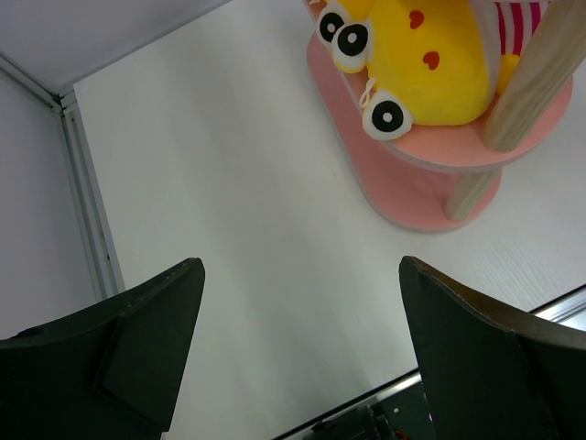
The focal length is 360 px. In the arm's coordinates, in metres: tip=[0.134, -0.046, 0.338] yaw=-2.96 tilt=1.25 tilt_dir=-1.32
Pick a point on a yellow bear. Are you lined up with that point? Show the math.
Yellow bear: at (430, 52)
Where the gripper would land if it went straight down: (353, 328)
Offset right in the picture ≈ 0.078 m
Offset up in the picture ≈ 0.151 m
Picture right, in the arm's axes = (cos(yaw), sin(yaw)) = (cos(-2.96), sin(-2.96)) = (-0.984, -0.181)
Picture up, in the arm's axes = (-sin(yaw), cos(yaw)) = (0.181, -0.984)
Move = offset right · picture right + offset up · picture up = 0.078 · (-0.984, -0.181) + 0.151 · (0.181, -0.984) = (-0.049, -0.163) m
Target = tip + move = (0.134, -0.046) + (-0.049, -0.163) = (0.085, -0.209) m
Distance to move = √((-0.049)² + (-0.163)²) = 0.170 m
Lined up (within 0.02 m)? 0.170 ≥ 0.02, so no
